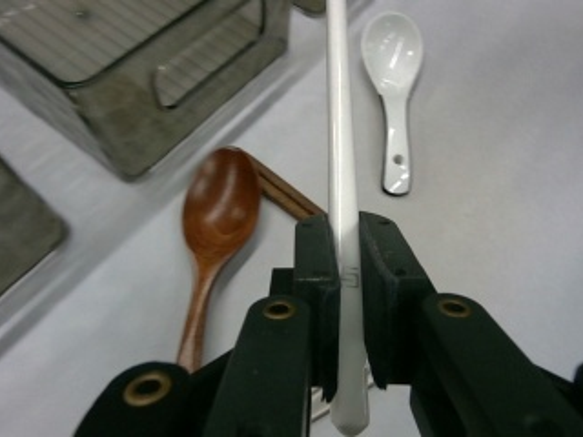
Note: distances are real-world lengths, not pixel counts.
Prompt: Give an estimate of the distance between the point at column 285, row 254 and the point at column 194, row 299. No need to be exact. Tell me briefly.
Response: I get 5 centimeters.

Prompt: Give me the range from the camera to the point at column 394, row 101. No need to be exact. Tell me briefly.
Response: It's about 25 centimeters away.

Prompt: Distance of the point at column 55, row 206 from camera < 30 centimeters? (Y/N)
Response: Y.

Prompt: The point at column 460, row 133 is how far from the camera? No need to be exact. Tell me briefly.
Response: Estimated at 26 centimeters.

Prompt: Estimate how far from the lens the point at column 285, row 254 is. No need to be exact. Tell me briefly.
Response: That's 21 centimeters.

